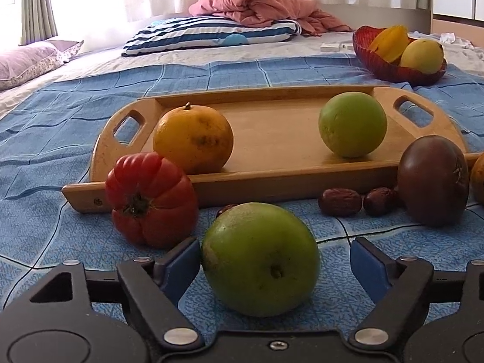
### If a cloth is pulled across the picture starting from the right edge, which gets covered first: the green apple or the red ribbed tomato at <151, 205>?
the green apple

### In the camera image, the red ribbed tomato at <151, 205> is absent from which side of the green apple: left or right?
right

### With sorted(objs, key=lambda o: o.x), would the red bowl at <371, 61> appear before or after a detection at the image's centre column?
after

